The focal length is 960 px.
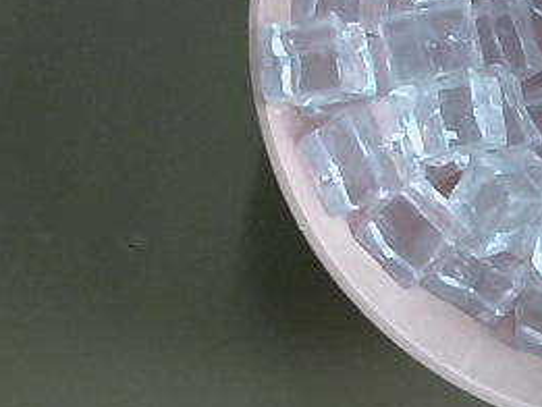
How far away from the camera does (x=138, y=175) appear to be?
357mm

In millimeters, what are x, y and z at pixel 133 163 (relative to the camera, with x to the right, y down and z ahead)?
(-49, -15, 357)

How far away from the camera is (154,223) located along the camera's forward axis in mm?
355

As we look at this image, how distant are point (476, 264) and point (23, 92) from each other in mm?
189

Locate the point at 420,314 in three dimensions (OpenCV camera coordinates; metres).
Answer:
(0.040, 0.030, 0.254)

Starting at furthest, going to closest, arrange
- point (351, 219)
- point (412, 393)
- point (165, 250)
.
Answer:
point (165, 250), point (412, 393), point (351, 219)

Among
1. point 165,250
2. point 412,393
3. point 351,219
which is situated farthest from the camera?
point 165,250

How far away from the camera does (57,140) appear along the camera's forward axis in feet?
1.195

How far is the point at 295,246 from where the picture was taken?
0.342 m

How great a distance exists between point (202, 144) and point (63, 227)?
6.0cm

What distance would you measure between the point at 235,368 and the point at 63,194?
90 mm

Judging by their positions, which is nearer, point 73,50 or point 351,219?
point 351,219

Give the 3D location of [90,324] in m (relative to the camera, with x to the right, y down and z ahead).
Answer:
(-0.064, 0.044, 0.360)

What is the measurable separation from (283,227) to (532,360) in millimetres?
113

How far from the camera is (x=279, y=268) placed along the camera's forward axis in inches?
13.52

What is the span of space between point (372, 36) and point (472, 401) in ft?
0.460

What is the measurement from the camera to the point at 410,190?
258mm

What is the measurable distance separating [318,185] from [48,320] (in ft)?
0.513

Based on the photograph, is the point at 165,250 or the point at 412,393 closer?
the point at 412,393

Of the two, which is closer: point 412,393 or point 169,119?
point 412,393

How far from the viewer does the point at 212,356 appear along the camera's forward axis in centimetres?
34.9

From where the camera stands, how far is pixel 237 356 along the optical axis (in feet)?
1.137

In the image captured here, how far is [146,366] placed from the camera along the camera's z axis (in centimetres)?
35.5
